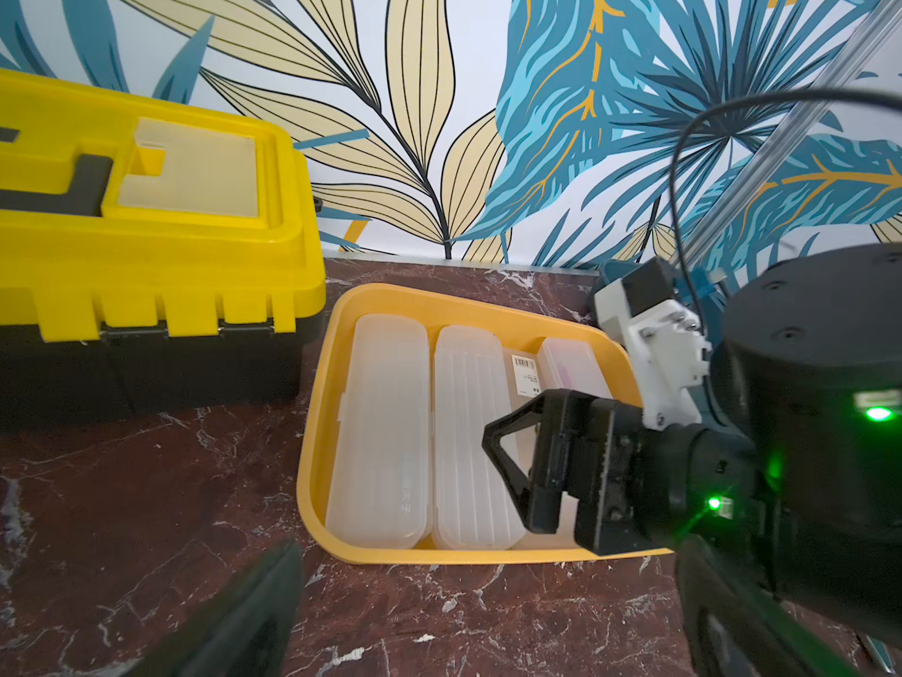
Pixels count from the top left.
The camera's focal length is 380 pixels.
Q: Which side of the fingers is the yellow tray at (520,328) on, and how far over? Round it.
A: 0.04 m to the right.
Q: Tell me the gap between the fingertips and the barcode sticker at (527,384). Round it.
A: 0.36 m.
Q: What's the along-axis gap between the gripper tips and the yellow tray at (520,328)? Round it.
A: 0.35 m.
